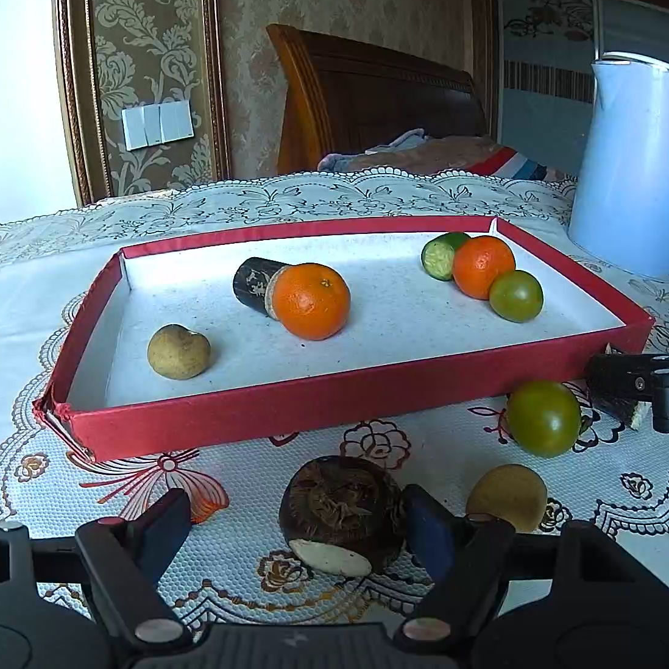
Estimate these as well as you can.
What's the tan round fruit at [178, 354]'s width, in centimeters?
3.2 centimeters
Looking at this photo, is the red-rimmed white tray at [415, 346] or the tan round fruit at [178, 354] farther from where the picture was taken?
the red-rimmed white tray
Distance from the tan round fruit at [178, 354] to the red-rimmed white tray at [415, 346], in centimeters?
12.7 centimeters
